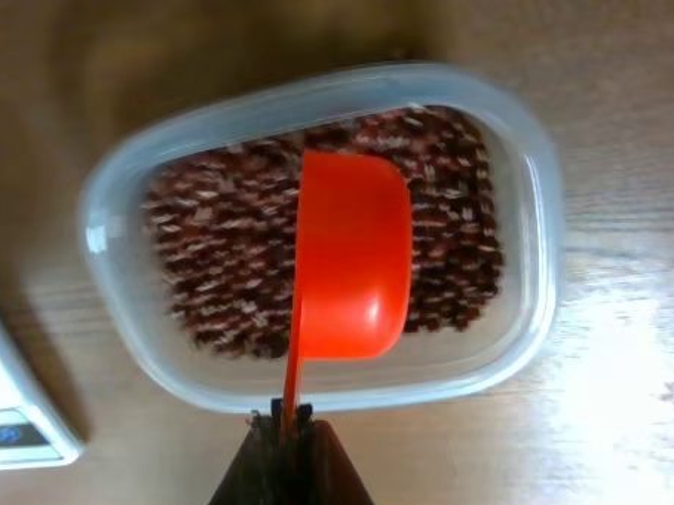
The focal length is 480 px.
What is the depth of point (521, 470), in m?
0.29
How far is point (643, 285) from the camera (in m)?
0.22
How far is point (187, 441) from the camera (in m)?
0.33
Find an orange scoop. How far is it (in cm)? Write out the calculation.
Pixel: (355, 238)
Edges: (295, 286), (407, 295)
Size in pixels = √((407 - 295)² + (295 - 286)²) = 112 px
Physical size ≈ 2.7 cm
Depth = focal length · physical size / size in pixels = 480 · 2.7 / 112 = 11.6 cm
